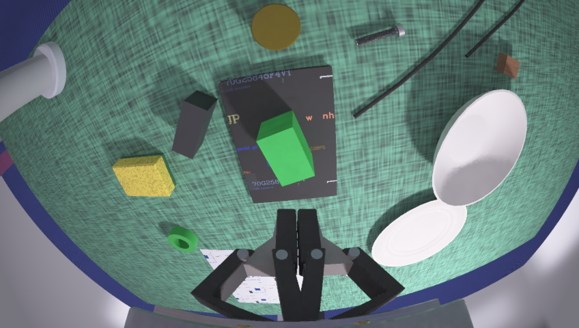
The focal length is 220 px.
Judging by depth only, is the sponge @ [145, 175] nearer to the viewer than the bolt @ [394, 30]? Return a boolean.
false
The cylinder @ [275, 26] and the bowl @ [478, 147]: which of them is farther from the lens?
Farther: the bowl
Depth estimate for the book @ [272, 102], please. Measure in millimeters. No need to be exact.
Estimated at 226 mm.
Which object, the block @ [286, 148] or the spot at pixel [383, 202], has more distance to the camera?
Probably the spot at pixel [383, 202].
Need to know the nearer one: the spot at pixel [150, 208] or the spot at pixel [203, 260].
The spot at pixel [150, 208] is closest.
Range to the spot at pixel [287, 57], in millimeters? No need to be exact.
Roughly 207 mm.
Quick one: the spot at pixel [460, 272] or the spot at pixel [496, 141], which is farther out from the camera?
That would be the spot at pixel [460, 272].
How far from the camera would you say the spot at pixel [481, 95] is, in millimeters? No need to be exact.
It's 173 mm away.
